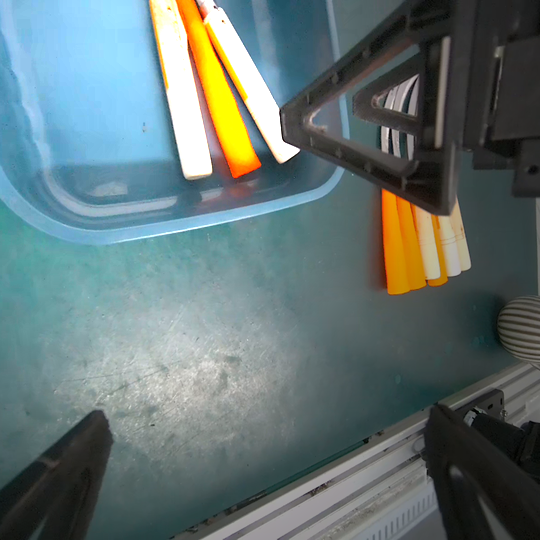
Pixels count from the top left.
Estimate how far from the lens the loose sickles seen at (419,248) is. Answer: about 382 millimeters
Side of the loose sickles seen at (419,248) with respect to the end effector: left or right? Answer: right
